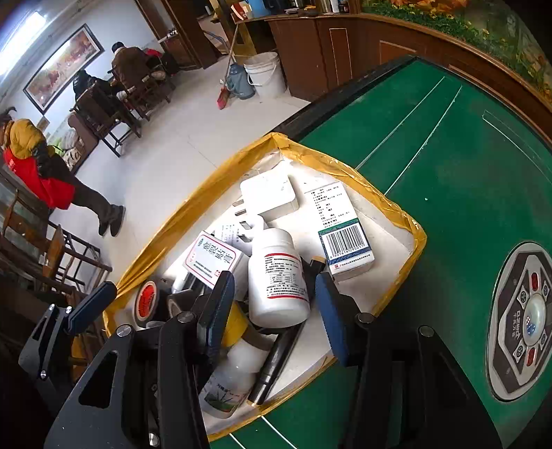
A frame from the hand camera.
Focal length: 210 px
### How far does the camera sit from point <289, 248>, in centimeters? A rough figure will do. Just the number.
14

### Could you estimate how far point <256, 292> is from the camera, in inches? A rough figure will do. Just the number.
5

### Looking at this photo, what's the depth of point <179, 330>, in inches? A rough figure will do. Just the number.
3

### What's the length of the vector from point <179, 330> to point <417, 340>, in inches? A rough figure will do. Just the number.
4

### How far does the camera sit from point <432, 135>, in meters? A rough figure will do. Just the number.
0.20

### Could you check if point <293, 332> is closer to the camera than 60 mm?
No

